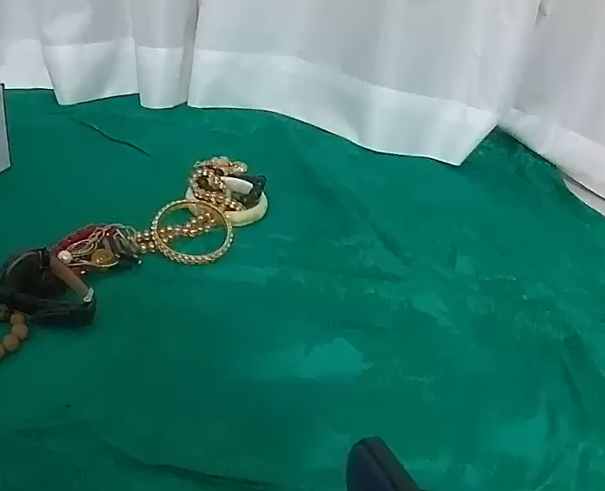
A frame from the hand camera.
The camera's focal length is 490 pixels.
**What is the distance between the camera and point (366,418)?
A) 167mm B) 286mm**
B) 286mm

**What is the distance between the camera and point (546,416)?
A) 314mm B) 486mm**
A) 314mm

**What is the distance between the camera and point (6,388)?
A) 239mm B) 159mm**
A) 239mm

